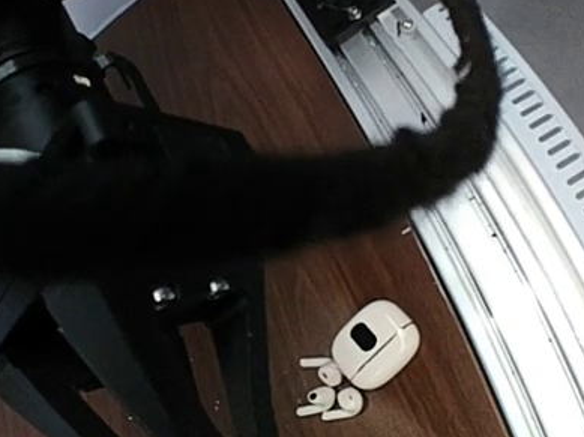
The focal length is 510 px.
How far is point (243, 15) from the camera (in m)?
0.462
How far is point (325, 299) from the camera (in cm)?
34.2
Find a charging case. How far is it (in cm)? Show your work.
Location: (379, 340)
Edges: (345, 375), (406, 314)
Size in the image = sqrt((406 - 345)**2 + (375 - 314)**2) = 86 px
Physical size ~ 5.3 cm
Depth = focal length * physical size / size in the image = 510 * 5.3 / 86 = 31.4 cm
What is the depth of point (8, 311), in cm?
12.0
